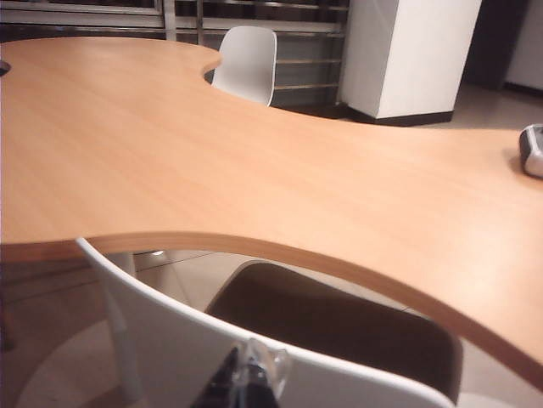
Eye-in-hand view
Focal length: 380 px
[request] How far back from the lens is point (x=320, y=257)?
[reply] 39.6 cm
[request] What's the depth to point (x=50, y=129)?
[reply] 67.0 cm
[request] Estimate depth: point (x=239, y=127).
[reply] 73.7 cm
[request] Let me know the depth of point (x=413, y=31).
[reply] 309.7 cm
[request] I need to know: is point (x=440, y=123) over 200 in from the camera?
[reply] no
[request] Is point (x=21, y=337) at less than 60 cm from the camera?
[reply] no
